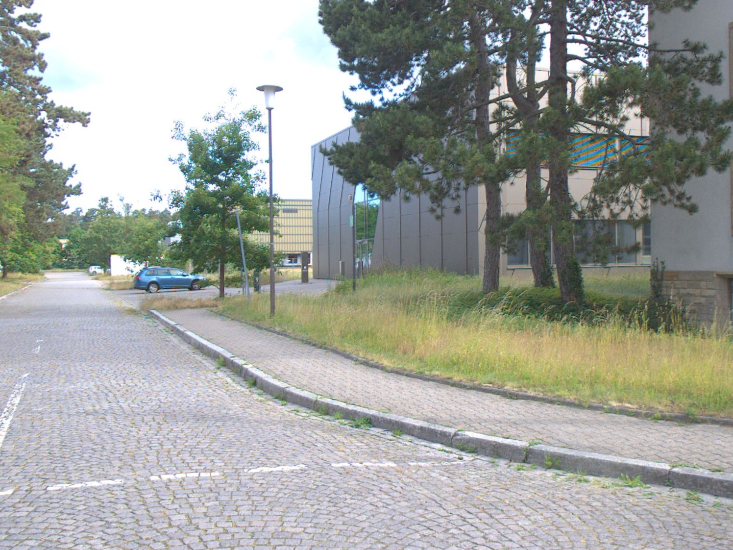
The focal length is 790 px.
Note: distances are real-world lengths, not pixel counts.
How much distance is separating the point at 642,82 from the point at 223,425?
13091 mm

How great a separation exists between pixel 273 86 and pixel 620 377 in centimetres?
1232

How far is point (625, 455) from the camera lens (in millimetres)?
6485

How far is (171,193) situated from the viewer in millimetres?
29360

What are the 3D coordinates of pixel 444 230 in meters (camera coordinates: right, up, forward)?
(3.95, 2.16, 40.19)

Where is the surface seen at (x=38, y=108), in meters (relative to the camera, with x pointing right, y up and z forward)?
(-17.40, 8.43, 42.51)

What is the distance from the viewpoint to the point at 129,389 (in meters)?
10.2

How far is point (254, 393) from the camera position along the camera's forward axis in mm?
10418

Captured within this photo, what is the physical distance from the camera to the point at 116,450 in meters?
6.90

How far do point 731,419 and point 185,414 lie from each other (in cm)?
552

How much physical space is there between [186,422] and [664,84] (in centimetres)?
1379

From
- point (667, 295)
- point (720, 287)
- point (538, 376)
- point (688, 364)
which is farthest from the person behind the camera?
point (667, 295)

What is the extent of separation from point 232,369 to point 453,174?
26.0 ft

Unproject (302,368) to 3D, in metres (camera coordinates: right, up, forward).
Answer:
(-0.93, -1.29, 11.44)

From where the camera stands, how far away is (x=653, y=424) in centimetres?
742

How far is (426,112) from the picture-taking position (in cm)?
2037

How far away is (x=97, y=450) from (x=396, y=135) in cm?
1427

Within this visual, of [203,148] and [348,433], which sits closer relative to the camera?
[348,433]

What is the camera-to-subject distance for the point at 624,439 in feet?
22.7

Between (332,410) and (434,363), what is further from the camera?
(434,363)

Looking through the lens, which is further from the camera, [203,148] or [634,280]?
[634,280]

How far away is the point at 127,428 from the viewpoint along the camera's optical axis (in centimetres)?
773

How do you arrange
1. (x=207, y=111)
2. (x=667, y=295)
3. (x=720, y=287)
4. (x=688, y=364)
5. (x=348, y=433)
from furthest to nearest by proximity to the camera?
1. (x=207, y=111)
2. (x=667, y=295)
3. (x=720, y=287)
4. (x=688, y=364)
5. (x=348, y=433)
